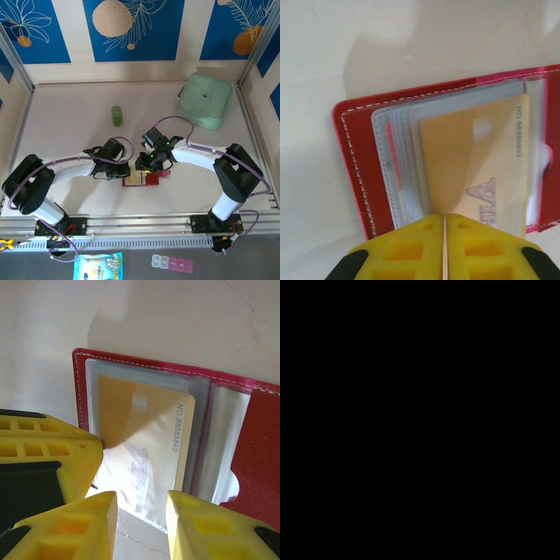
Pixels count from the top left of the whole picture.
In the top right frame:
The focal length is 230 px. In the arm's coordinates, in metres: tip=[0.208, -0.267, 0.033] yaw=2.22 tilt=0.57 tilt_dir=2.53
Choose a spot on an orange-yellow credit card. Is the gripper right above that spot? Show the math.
Orange-yellow credit card: pixel (458, 157)
Going straight down, the gripper lands at: (426, 206)
Error right in the image: about 0.009 m
Error up in the image: about 0.026 m
Image right, in the arm's axes = (cos(yaw), sin(yaw)) = (cos(2.22), sin(2.22)) = (-0.605, 0.797)
Image up, in the arm's axes = (-sin(yaw), cos(yaw)) = (-0.797, -0.605)
Move = error right * image right + error up * image up = 0.009 * (-0.605, 0.797) + 0.026 * (-0.797, -0.605) = (-0.026, -0.009) m
Goal = tip + move = (0.208, -0.267) + (-0.026, -0.009) = (0.182, -0.276) m
Length of the move = sqrt((-0.026)^2 + (-0.009)^2) = 0.028 m
Lined up (within 0.02 m)? 0.028 >= 0.02, so no
